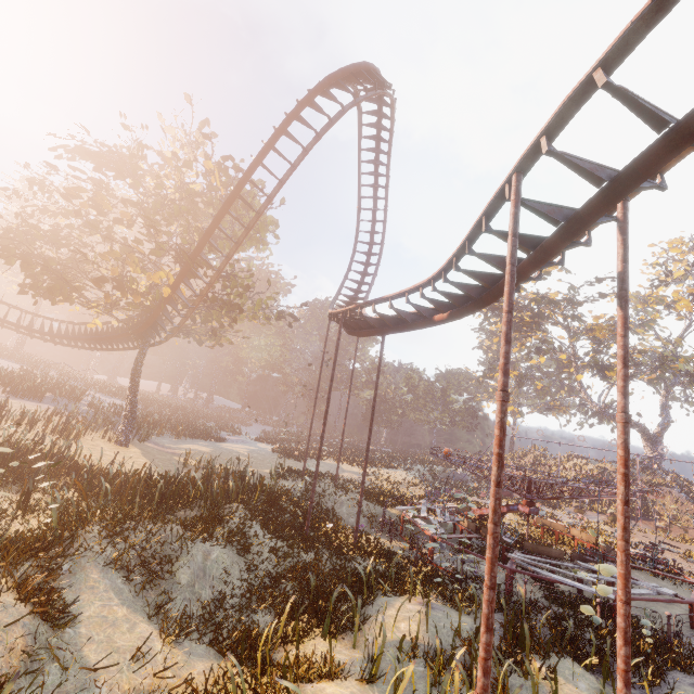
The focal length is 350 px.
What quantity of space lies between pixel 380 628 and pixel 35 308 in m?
55.9

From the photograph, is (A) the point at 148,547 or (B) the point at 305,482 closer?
(A) the point at 148,547

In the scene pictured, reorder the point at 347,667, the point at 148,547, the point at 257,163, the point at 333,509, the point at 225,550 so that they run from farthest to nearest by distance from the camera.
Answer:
the point at 333,509 → the point at 257,163 → the point at 225,550 → the point at 148,547 → the point at 347,667

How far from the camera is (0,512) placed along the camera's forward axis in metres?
9.54

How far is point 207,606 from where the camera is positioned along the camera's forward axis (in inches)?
343

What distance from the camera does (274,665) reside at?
22.7ft

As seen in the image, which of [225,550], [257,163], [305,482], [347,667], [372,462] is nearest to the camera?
[347,667]

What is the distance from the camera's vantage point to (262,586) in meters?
9.60

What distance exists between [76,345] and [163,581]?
27.8 metres

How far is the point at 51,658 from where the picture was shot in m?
5.70

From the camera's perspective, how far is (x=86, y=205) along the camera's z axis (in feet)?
51.7

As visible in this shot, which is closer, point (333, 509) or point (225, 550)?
point (225, 550)

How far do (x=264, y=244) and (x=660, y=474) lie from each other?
49452 mm

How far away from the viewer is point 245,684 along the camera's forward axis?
6586mm

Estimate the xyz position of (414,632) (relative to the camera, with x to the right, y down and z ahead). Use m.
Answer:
(1.77, 7.44, 9.04)

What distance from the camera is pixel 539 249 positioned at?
6707mm

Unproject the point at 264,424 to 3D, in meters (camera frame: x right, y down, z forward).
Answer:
(-17.57, 16.42, 73.50)

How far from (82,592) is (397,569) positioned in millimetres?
9159

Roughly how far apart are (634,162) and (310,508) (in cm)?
1386

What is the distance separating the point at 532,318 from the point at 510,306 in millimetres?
39145

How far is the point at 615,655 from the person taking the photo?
30.7 feet

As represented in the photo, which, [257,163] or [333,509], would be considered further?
[333,509]

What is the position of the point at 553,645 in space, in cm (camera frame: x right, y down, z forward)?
(520, 752, 873)
